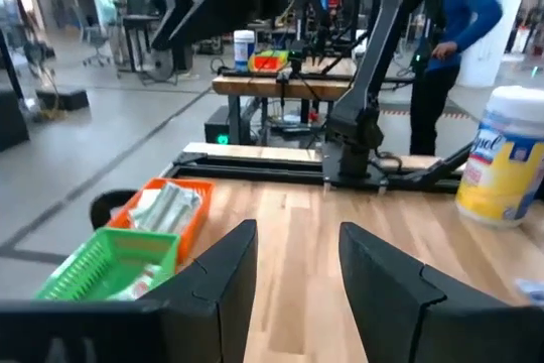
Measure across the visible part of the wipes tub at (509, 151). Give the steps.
Physical size ~ 21.4 cm
Opposite edges: (490, 224), (536, 89)
Size in pixels = sqrt((536 - 490)**2 + (224 - 89)**2) = 143 px
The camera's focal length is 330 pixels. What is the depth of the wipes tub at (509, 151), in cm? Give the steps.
Depth = focal length * physical size / size in pixels = 330 * 21.4 / 143 = 49.4 cm
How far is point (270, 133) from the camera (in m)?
2.77
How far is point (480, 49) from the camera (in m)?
4.53
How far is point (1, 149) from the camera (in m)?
2.83
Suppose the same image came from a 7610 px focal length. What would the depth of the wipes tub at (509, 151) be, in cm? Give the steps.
Depth = focal length * physical size / size in pixels = 7610 * 21.4 / 143 = 1138.8 cm
